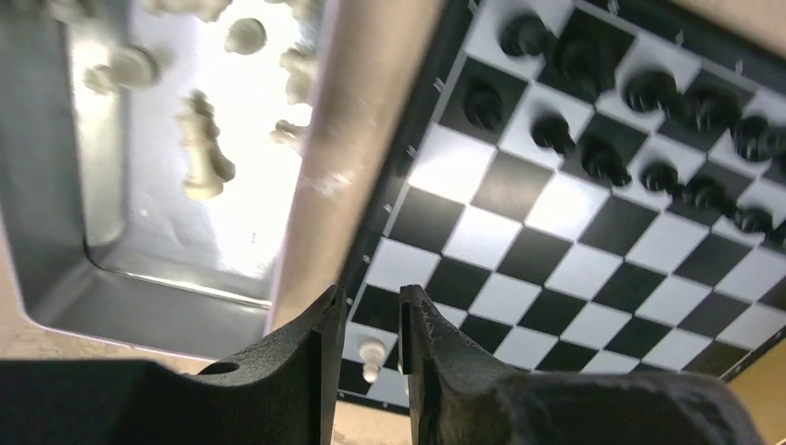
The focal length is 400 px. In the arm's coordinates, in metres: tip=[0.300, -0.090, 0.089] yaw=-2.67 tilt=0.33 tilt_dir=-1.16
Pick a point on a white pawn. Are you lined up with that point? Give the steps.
White pawn: at (372, 350)
Spot straight below the gripper: (380, 218)
Error right in the image ≈ -0.006 m
Error up in the image ≈ -0.089 m
Image right, in the arm's axes = (cos(yaw), sin(yaw)) = (cos(-2.67), sin(-2.67)) = (-0.891, -0.454)
Image up, in the arm's axes = (-sin(yaw), cos(yaw)) = (0.454, -0.891)
Move = error right * image right + error up * image up = -0.006 * (-0.891, -0.454) + (-0.089) * (0.454, -0.891) = (-0.035, 0.082) m
Goal = tip + move = (0.300, -0.090) + (-0.035, 0.082) = (0.265, -0.008) m
Distance to move = sqrt((-0.035)^2 + 0.082^2) = 0.089 m
Lined up (within 0.02 m)? 0.089 >= 0.02, so no
